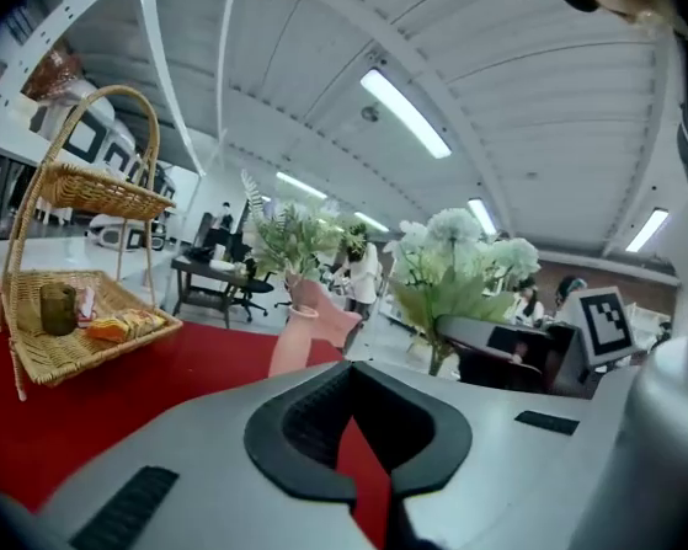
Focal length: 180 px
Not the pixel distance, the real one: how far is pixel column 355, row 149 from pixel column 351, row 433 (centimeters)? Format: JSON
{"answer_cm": 335.4}
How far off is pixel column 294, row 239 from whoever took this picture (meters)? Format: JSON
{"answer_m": 0.255}
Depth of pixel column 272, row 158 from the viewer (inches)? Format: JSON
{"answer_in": 139.4}
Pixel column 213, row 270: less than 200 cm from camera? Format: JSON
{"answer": true}
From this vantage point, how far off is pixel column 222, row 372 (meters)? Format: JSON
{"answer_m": 0.235}
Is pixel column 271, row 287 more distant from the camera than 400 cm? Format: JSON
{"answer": false}
